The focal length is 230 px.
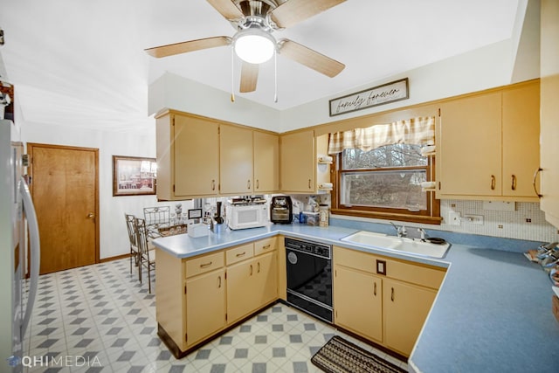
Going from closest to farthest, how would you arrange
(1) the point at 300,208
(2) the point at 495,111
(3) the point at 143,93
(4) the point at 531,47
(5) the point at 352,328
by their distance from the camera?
(4) the point at 531,47 < (2) the point at 495,111 < (5) the point at 352,328 < (3) the point at 143,93 < (1) the point at 300,208

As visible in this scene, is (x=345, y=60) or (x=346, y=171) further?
(x=346, y=171)

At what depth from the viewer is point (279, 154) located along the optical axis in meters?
3.20

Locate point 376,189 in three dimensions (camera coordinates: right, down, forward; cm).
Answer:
(113, 3, 263)

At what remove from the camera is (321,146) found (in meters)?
2.88

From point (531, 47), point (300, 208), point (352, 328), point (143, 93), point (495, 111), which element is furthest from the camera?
point (300, 208)

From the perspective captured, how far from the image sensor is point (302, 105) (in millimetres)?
2986

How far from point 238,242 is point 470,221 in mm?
2074

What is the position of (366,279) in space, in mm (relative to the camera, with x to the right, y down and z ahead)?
(753, 802, 1966)

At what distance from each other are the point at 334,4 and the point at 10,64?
272 centimetres

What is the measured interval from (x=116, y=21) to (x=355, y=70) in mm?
1874

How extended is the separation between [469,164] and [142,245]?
13.0ft

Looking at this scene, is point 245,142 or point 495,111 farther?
point 245,142

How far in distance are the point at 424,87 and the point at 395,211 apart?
48.2 inches

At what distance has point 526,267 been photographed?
147 cm

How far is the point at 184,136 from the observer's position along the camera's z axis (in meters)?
2.24

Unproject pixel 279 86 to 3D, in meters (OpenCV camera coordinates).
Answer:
(0.00, -1.09, 2.49)

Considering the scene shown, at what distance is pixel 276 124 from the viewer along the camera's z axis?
3.19 metres

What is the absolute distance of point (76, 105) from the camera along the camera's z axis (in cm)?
288

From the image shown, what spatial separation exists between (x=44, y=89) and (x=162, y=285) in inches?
96.8

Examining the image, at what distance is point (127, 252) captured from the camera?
443 centimetres

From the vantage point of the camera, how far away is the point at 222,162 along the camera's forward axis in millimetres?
2551

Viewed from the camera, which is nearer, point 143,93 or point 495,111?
point 495,111
